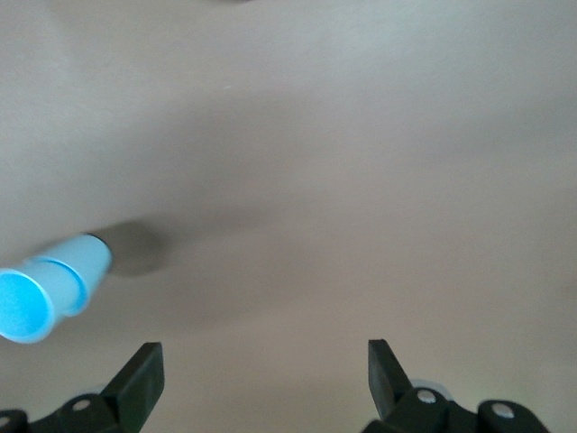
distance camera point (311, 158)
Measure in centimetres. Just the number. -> 41.5
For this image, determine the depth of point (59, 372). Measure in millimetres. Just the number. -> 530
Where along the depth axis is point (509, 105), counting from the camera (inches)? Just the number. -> 15.5
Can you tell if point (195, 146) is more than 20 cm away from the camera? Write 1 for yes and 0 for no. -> 1
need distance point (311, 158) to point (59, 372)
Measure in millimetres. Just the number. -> 501
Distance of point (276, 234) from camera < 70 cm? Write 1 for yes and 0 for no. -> 1
